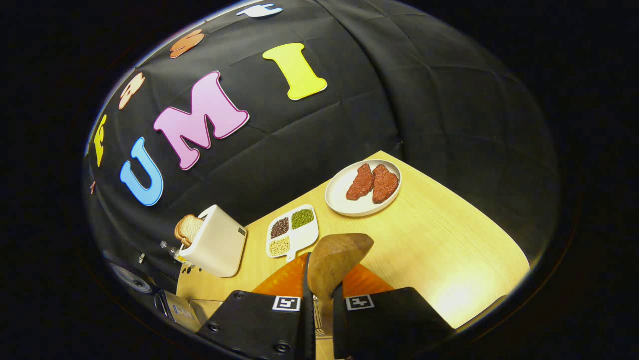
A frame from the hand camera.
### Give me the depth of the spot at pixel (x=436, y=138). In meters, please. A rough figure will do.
Maybe 0.56 meters.

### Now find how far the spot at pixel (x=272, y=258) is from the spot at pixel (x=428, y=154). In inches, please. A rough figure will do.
About 31 inches.

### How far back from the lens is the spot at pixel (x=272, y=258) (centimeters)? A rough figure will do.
36 centimeters, roughly.

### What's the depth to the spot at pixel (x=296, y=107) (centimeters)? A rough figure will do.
The depth is 52 centimeters.

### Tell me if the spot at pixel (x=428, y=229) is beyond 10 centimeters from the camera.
Yes.

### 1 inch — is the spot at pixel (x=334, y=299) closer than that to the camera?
No.

